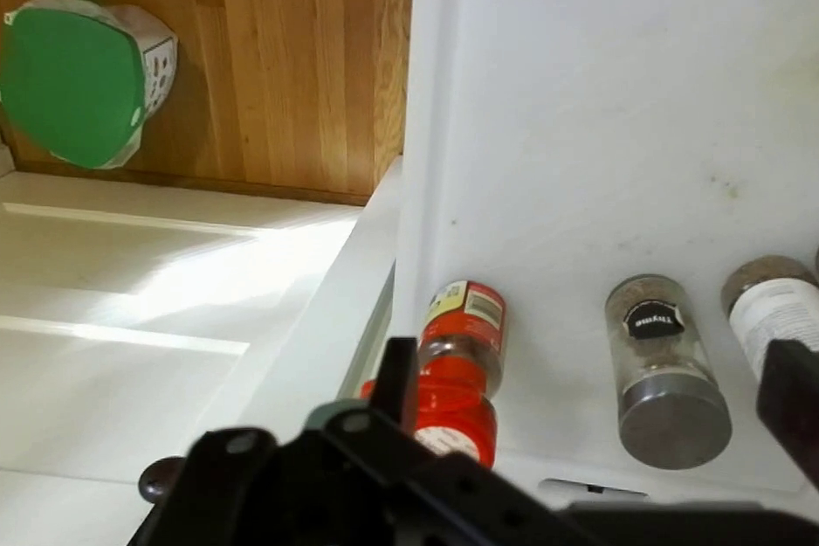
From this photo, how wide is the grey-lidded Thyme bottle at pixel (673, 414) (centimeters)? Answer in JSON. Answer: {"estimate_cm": 4}
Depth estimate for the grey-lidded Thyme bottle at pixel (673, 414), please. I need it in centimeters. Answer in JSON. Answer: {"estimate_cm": 25}
